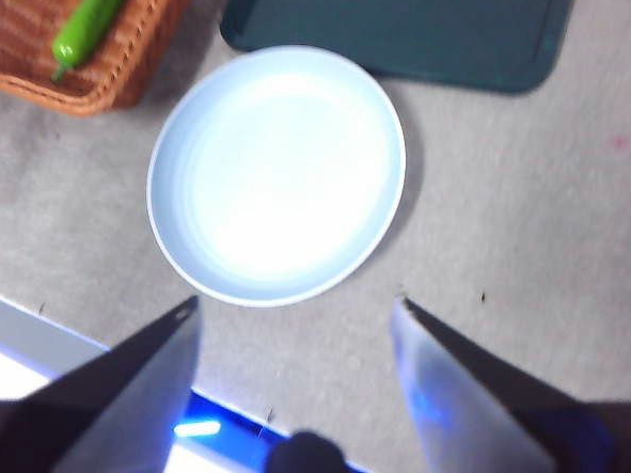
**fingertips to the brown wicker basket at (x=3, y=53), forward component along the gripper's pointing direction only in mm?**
346

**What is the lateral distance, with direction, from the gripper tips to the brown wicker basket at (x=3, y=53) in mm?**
265 to the left

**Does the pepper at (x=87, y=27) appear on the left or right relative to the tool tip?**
left

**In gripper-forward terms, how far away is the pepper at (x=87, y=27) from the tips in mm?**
346

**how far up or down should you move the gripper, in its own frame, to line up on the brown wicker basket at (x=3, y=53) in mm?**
50 up

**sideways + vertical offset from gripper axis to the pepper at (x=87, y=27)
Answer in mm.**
186 to the left, 73 up

